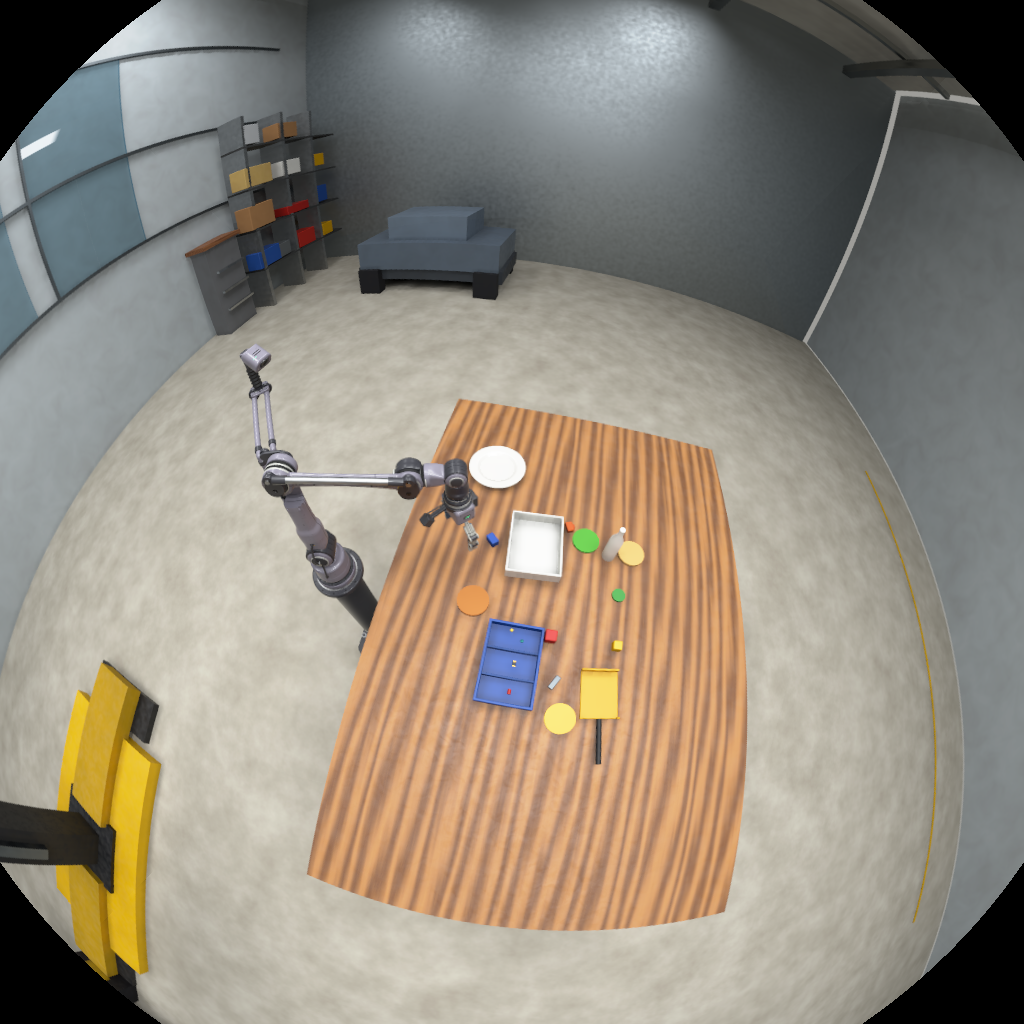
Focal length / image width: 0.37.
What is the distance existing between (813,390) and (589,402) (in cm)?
388.6

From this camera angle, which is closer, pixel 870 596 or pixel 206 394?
pixel 870 596

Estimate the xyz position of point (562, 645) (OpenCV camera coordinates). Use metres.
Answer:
(0.145, 0.384, 1.024)

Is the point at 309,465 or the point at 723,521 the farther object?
the point at 309,465

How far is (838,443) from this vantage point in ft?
10.78

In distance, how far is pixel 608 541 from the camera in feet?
3.77

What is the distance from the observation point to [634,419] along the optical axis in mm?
2977

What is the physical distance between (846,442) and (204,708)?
21.617 feet

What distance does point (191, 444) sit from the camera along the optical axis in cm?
250.1

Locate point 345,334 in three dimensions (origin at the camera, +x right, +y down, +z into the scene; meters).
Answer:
(-1.849, -1.971, 3.550)

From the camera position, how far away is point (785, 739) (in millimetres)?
1525

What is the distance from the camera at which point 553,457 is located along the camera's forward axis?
4.740 feet

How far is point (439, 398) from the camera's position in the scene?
293.4 centimetres

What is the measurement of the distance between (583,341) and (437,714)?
380.6cm

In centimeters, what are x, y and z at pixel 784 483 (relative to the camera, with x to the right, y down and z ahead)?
(244.9, -25.6, 273.8)

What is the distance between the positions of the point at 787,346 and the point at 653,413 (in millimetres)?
4365

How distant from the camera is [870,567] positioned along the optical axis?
89.66 inches

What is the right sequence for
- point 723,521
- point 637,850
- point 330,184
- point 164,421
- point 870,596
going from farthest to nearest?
point 330,184, point 164,421, point 870,596, point 723,521, point 637,850

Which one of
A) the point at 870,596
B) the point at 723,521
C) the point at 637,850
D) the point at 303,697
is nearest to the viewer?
the point at 637,850

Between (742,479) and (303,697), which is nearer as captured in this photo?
(303,697)

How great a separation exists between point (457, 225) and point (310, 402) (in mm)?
2838

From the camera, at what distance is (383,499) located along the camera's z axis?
2.31 metres

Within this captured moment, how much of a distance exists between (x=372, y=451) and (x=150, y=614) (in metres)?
2.06
